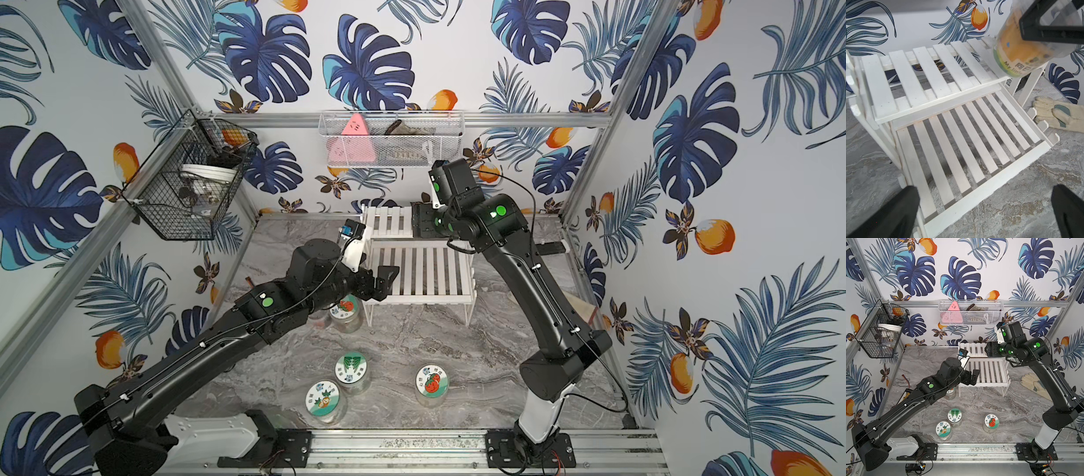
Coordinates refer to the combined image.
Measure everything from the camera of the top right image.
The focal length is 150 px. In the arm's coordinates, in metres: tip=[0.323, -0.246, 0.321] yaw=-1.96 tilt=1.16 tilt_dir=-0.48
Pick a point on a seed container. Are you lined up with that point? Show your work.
Seed container: at (1019, 54)
Spot straight below the gripper: (960, 226)
Error right in the image ≈ 0.035 m
Error up in the image ≈ 0.127 m
Image right, in the arm's axes = (cos(yaw), sin(yaw)) = (cos(-1.96), sin(-1.96)) = (-0.379, -0.925)
Image up, in the arm's axes = (-sin(yaw), cos(yaw)) = (0.925, -0.379)
Move = error right × image right + error up × image up = 0.035 × (-0.379, -0.925) + 0.127 × (0.925, -0.379) = (0.104, -0.081) m
Target = tip + move = (0.323, -0.246) + (0.104, -0.081) = (0.427, -0.327) m
Distance to move = √(0.104² + (-0.081)²) = 0.132 m
Lined up (within 0.02 m)? 0.132 ≥ 0.02, so no
